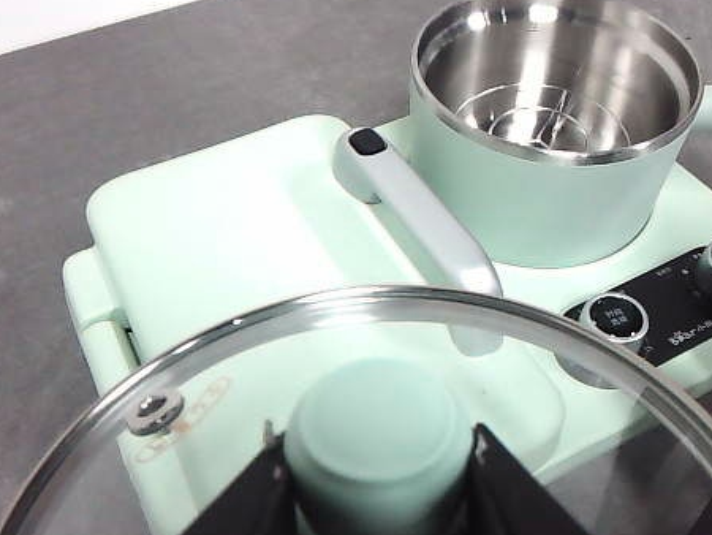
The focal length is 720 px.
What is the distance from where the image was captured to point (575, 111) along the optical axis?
45.4cm

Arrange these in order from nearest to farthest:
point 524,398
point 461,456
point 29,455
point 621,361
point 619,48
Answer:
point 461,456 < point 621,361 < point 524,398 < point 29,455 < point 619,48

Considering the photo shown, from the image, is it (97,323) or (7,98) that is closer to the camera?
(97,323)

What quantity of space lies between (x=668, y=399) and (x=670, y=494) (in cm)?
2.2

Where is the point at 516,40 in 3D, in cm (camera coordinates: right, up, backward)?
(10.0, 14.1, -44.7)

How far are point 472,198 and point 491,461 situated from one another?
294 mm

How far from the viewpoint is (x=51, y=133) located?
1.926 ft

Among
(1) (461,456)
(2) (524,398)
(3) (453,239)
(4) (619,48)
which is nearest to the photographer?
(1) (461,456)

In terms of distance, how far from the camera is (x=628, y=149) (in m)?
0.345

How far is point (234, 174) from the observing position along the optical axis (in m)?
0.421

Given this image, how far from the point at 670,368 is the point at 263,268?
0.213 meters

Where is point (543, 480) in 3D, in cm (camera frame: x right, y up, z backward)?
(5.0, -5.7, -19.1)

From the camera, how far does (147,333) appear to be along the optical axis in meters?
0.351

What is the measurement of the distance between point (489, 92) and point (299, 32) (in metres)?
0.277

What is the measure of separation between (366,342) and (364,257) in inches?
7.24

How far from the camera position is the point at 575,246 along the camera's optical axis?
0.394m

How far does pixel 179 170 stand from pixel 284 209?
2.84 inches

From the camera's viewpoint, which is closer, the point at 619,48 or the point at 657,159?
the point at 657,159

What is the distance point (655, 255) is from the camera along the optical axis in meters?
0.412

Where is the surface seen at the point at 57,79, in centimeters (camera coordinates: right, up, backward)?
(-25.7, 16.2, -63.5)

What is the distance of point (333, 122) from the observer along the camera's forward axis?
45.4cm

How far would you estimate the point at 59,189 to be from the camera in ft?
1.786
